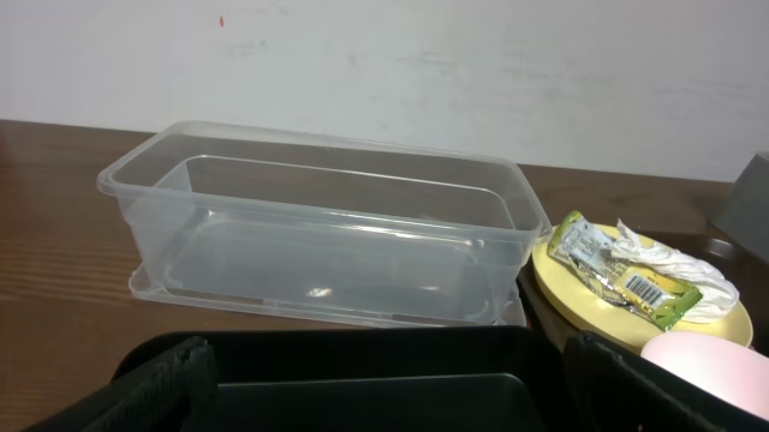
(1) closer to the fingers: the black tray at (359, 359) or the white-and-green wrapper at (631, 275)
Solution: the black tray
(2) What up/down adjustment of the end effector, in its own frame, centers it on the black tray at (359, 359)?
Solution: down 132 mm
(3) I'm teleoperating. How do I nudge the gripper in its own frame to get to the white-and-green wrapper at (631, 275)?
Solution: right 218 mm, down 127 mm and forward 218 mm
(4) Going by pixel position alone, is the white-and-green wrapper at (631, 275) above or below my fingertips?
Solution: above
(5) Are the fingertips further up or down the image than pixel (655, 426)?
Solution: up
